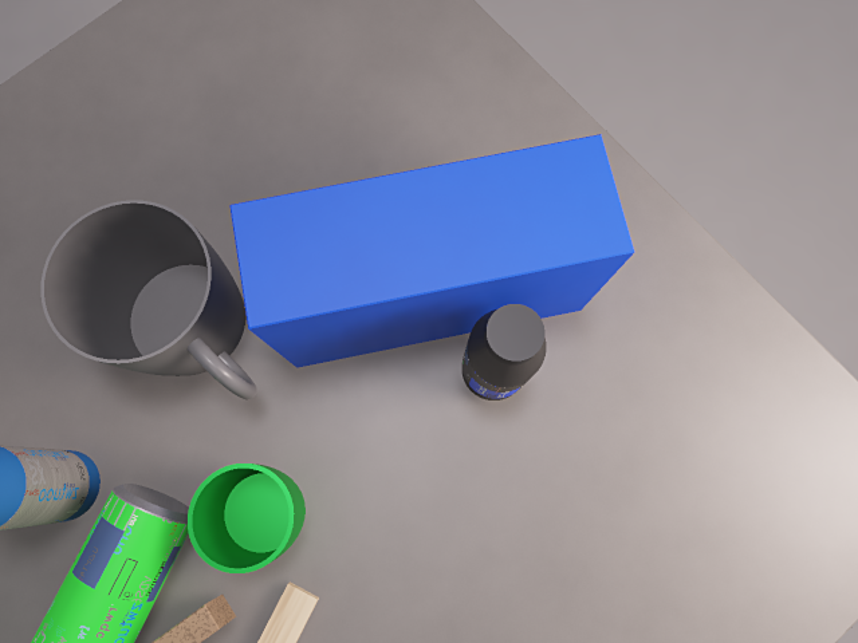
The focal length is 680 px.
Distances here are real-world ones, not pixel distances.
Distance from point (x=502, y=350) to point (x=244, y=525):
220 millimetres
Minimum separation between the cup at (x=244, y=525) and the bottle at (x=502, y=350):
128 millimetres
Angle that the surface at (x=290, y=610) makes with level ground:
0°
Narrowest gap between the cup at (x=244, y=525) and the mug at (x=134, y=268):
38 millimetres
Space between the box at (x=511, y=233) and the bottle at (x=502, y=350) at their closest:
6 millimetres
